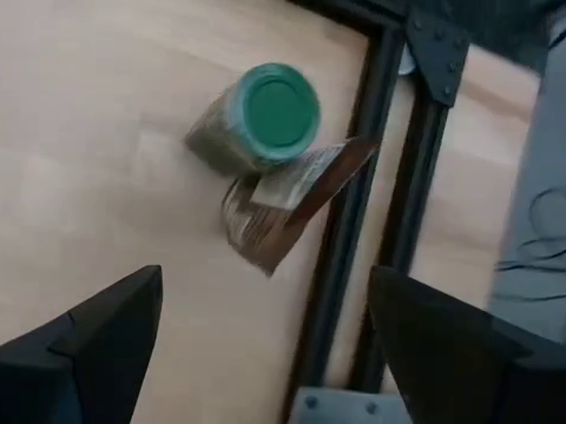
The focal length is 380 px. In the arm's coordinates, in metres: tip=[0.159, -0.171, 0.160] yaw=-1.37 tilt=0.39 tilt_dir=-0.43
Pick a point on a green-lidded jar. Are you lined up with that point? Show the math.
Green-lidded jar: pixel (255, 128)
Where the gripper would land: (189, 230)
Gap right in the picture: about 0.016 m
Gap up in the picture: about 0.056 m
Picture right, in the arm's axes = (cos(yaw), sin(yaw)) = (cos(-1.37), sin(-1.37)) = (0.199, -0.980)
Picture up, in the arm's axes = (-sin(yaw), cos(yaw)) = (0.980, 0.199)
Move = gap right * picture right + gap up * picture up = 0.016 * (0.199, -0.980) + 0.056 * (0.980, 0.199) = (0.058, -0.005) m
Target = tip + move = (0.159, -0.171) + (0.058, -0.005) = (0.217, -0.176) m
Distance to move = sqrt(0.058^2 + (-0.005)^2) = 0.058 m
Lined up (within 0.02 m)? 0.058 >= 0.02, so no
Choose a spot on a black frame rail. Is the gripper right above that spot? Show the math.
Black frame rail: pixel (435, 39)
Where the gripper would land: (189, 230)
Gap right in the picture: about 0.191 m
Gap up in the picture: about 0.147 m
Picture right, in the arm's axes = (cos(yaw), sin(yaw)) = (cos(-1.37), sin(-1.37)) = (0.199, -0.980)
Picture up, in the arm's axes = (-sin(yaw), cos(yaw)) = (0.980, 0.199)
Move = gap right * picture right + gap up * picture up = 0.191 * (0.199, -0.980) + 0.147 * (0.980, 0.199) = (0.182, -0.158) m
Target = tip + move = (0.159, -0.171) + (0.182, -0.158) = (0.341, -0.329) m
Distance to move = sqrt(0.182^2 + (-0.158)^2) = 0.241 m
Lined up (within 0.02 m)? 0.241 >= 0.02, so no
